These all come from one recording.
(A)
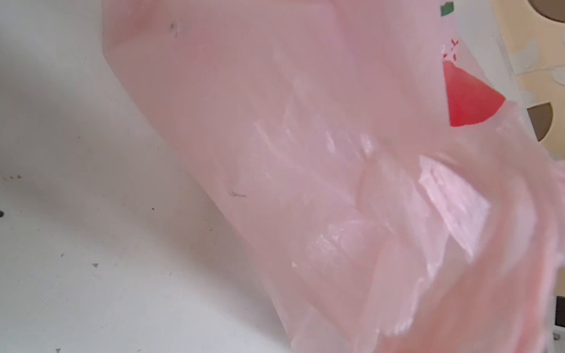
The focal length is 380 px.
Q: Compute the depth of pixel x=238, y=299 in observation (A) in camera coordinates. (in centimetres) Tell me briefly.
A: The depth of pixel x=238, y=299 in observation (A) is 26.2 cm.
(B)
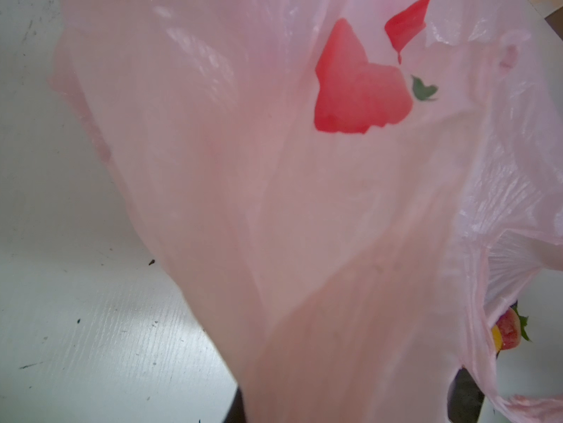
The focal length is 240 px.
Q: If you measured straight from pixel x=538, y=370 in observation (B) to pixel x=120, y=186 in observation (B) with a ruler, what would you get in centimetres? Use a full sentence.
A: The direct distance between pixel x=538, y=370 in observation (B) and pixel x=120, y=186 in observation (B) works out to 66.2 cm.
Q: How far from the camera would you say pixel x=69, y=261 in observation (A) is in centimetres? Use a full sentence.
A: The distance between the lens and pixel x=69, y=261 in observation (A) is 19.5 cm.
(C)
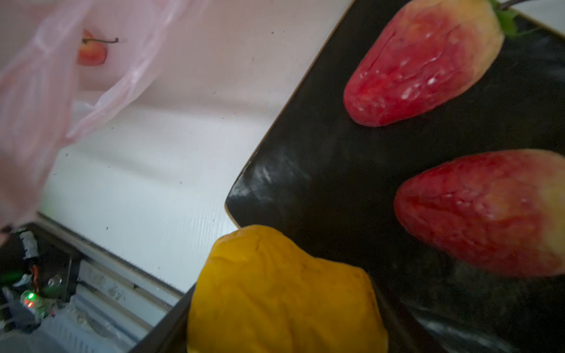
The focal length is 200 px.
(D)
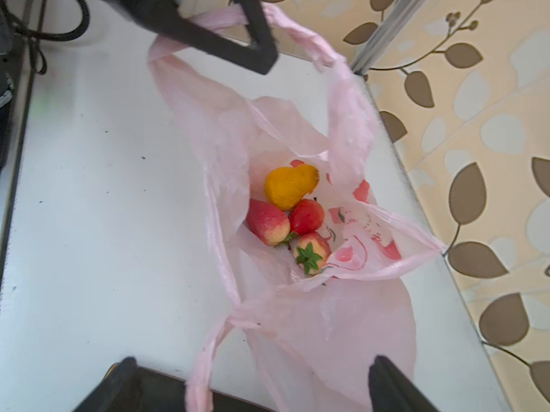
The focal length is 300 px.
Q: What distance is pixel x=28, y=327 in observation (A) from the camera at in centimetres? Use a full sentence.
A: Pixel x=28, y=327 in observation (A) appears at a camera distance of 17.9 cm.
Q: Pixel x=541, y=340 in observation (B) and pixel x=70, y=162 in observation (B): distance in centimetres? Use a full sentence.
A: As the crow flies, pixel x=541, y=340 in observation (B) to pixel x=70, y=162 in observation (B) is 69.5 cm.
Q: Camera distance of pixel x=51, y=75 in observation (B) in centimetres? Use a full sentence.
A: Pixel x=51, y=75 in observation (B) lies at roughly 16.1 cm from the camera.
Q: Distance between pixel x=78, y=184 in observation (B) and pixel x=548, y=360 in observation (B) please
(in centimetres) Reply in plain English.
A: Straight-line distance, pixel x=78, y=184 in observation (B) to pixel x=548, y=360 in observation (B): 72.0 cm.
